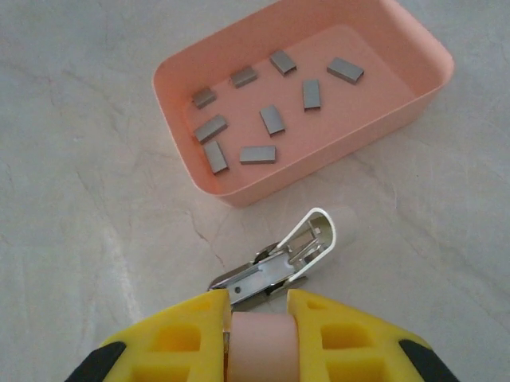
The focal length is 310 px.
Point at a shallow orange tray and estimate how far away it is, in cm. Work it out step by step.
Position in the image: (408, 65)
Edges: (177, 146), (419, 23)
Size in pixels = √((419 - 177)² + (146 - 23)²) = 271 px
Real size ≈ 18.3 cm
Depth = focal length · real size / size in pixels = 310 · 18.3 / 271 = 20.9 cm
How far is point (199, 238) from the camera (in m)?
0.228
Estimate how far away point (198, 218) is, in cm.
23.4
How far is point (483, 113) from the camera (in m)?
0.221
